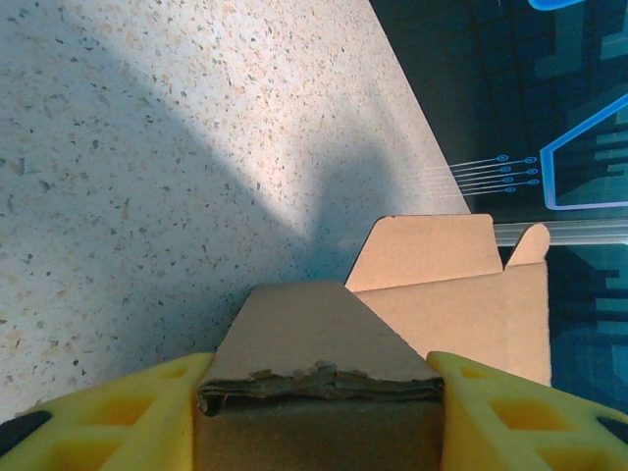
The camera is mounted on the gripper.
Give me the range from the camera to the point at 524,172. I need it in cm. No need to be exact.
64
How much distance separates the camera from the point at 65,62 (cm)? No need to be exact.
14
How far off is the point at 365,32 from whoever took this picture (cm)? No need to be exact.
38
Is the point at 392,361 nearer the camera than the point at 352,140 is? Return a boolean.
True
What distance separates the point at 508,158 from the camera (cm)? No need to be exact.
62
